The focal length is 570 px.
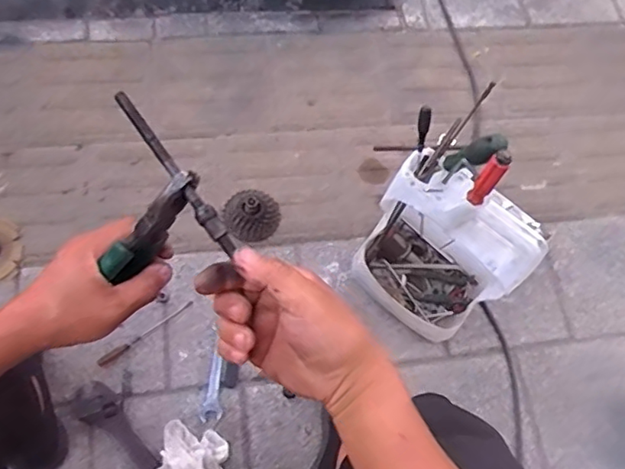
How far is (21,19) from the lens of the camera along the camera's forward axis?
1201 mm

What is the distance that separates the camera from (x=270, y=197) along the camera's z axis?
1108mm

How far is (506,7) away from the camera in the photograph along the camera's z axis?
1395mm

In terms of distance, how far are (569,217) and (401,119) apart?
0.41 m

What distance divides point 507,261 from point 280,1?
0.82 m

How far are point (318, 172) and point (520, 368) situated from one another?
0.54 m

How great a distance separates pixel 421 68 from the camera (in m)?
1.30

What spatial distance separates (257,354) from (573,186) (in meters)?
0.98

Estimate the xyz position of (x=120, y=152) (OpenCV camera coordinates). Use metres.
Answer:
(-0.375, -0.160, 1.121)

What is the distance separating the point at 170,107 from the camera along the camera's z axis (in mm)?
1172

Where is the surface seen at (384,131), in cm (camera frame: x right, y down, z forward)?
(15.5, -22.1, 123.3)

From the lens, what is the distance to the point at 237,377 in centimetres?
99.1

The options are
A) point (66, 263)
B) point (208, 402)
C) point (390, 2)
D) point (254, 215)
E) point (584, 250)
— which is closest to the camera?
point (66, 263)

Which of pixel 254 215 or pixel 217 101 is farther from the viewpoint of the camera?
pixel 217 101

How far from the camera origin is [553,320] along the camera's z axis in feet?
3.62

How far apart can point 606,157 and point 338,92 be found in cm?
60.4

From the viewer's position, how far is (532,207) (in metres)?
1.21

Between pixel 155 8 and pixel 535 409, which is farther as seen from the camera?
pixel 155 8

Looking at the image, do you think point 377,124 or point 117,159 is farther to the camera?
point 377,124

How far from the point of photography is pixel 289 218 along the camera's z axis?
1.11m

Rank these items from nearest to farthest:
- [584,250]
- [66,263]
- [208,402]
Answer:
[66,263]
[208,402]
[584,250]

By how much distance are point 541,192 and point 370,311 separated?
18.37 inches

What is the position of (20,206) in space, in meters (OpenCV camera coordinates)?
(-0.539, -0.051, 1.059)
